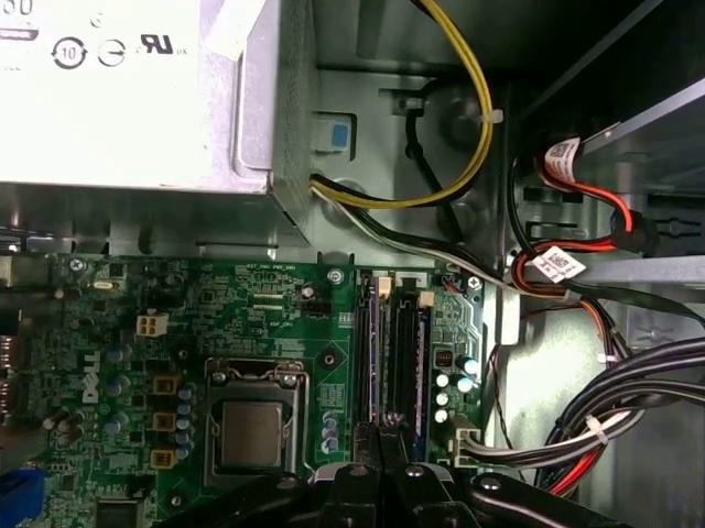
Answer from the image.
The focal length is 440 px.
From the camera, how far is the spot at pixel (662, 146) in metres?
about 0.162 m
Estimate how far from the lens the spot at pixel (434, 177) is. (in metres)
about 0.241 m
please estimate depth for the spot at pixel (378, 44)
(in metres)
about 0.214 m
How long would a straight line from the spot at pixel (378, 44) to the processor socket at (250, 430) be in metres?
about 0.203 m
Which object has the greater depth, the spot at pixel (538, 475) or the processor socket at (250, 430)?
the processor socket at (250, 430)
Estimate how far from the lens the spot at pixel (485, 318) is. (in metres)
about 0.240 m
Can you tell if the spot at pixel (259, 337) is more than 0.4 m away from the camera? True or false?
false
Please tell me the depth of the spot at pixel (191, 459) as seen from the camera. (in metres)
about 0.222 m
